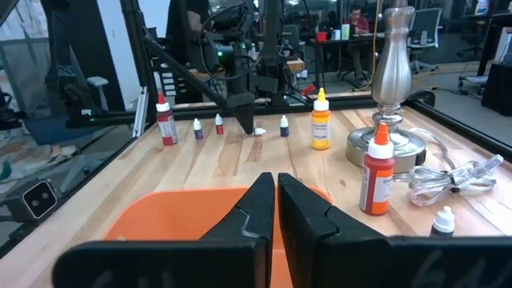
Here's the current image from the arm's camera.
The yellow bottle at pixel (321,137): still ahead of the fingertips after they advance 0.9 metres in the direction they face? Yes or no? no
The orange oblong plastic tray at pixel (158,218): still ahead of the fingertips after they advance 0.07 metres in the direction they face? Yes or no? yes
The white cap at pixel (443,225): still ahead of the fingertips after they advance 0.05 metres in the direction they face? Yes or no? yes
